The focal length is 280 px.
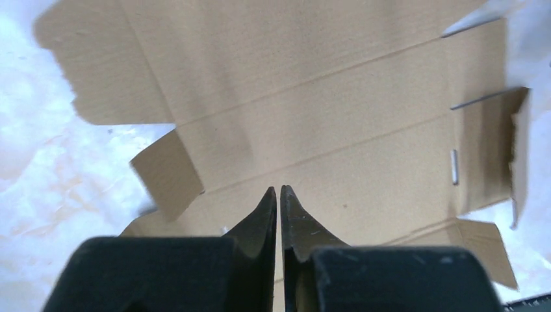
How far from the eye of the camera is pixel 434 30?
170 mm

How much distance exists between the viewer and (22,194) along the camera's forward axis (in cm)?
18.2

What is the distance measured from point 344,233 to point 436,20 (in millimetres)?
157

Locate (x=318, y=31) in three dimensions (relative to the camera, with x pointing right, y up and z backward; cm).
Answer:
(2.2, 7.3, -16.4)

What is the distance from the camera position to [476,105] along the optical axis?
191 millimetres

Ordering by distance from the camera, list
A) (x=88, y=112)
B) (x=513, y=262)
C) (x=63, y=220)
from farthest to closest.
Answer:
1. (x=513, y=262)
2. (x=63, y=220)
3. (x=88, y=112)

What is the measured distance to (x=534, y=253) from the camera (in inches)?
9.73

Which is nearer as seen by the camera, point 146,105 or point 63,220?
point 146,105

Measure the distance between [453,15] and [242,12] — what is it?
0.417ft

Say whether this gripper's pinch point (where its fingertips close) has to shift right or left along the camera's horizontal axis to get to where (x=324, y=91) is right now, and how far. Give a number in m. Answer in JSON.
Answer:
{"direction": "right", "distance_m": 0.028}

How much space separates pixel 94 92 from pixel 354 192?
0.18m

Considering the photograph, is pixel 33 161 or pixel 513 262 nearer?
pixel 33 161

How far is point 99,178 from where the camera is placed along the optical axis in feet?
0.60

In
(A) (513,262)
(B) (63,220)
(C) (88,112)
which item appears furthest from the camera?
(A) (513,262)

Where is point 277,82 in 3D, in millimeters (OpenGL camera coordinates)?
(-1, 45, -172)

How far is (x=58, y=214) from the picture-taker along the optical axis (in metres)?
0.19

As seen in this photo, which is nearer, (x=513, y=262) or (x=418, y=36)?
(x=418, y=36)

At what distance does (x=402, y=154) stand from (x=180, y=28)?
16.5 cm

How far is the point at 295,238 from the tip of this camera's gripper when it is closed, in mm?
67

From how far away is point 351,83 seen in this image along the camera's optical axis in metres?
0.18

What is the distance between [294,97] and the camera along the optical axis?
0.18 meters

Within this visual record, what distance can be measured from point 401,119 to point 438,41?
52 millimetres

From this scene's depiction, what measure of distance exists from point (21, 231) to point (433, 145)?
293mm

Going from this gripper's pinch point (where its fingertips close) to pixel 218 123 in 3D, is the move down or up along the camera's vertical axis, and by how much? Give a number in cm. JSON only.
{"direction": "up", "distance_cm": 4.0}

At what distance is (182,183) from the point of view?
0.572 feet

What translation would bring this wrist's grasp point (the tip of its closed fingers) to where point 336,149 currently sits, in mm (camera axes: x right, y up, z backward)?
(38, 24, -43)

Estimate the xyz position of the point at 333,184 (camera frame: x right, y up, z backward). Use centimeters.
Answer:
(3.8, -2.1, -20.2)
